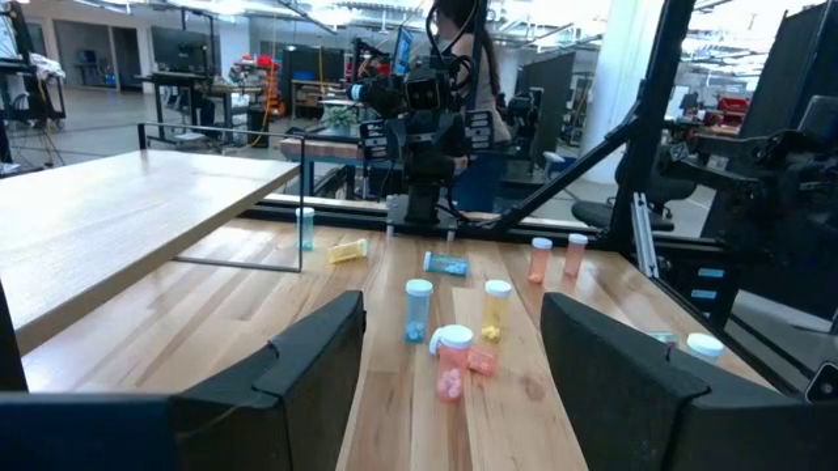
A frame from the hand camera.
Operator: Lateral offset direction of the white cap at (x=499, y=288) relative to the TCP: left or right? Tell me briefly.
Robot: Right, as far as I can tell.
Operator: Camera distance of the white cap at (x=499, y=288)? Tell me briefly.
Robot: Around 43.5cm.
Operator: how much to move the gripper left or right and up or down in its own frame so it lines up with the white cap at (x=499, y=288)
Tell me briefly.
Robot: It's 6.8cm to the right and 14.1cm down.
